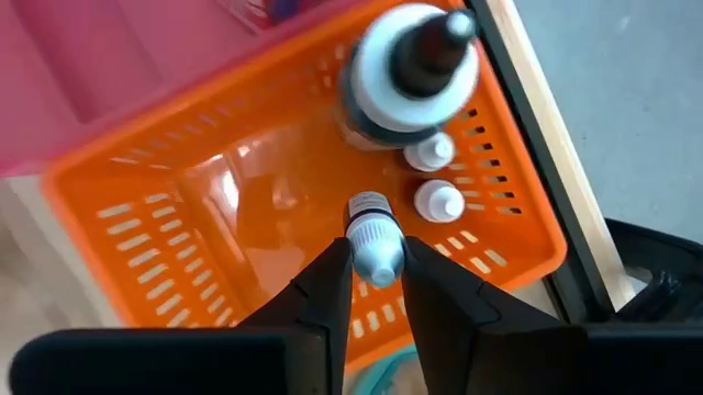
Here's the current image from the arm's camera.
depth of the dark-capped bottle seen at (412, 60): 7.2 cm
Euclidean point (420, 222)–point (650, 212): 122.4 cm
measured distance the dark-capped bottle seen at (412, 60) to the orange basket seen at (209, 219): 13.8 cm
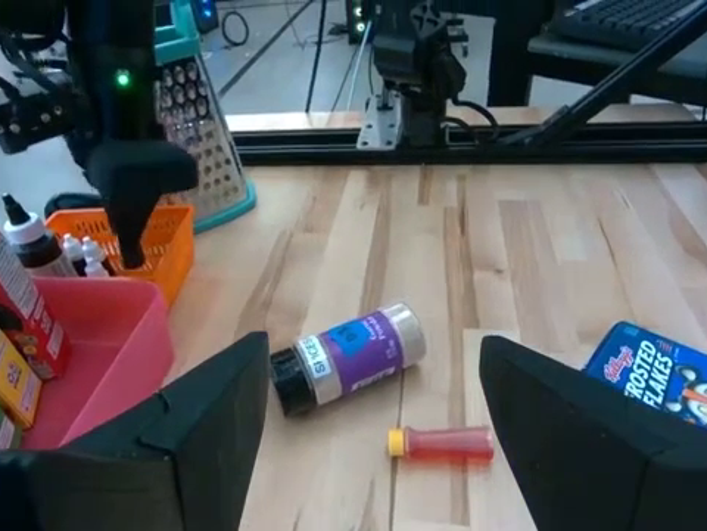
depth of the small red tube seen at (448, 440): 30.1 cm
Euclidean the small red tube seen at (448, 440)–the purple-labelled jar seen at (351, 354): 8.2 cm
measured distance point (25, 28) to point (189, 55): 19.4 cm
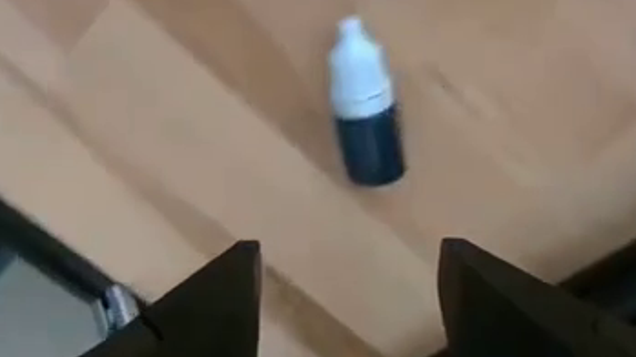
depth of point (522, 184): 19.1 cm
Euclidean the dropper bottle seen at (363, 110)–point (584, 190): 7.8 cm
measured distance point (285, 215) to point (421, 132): 5.7 cm
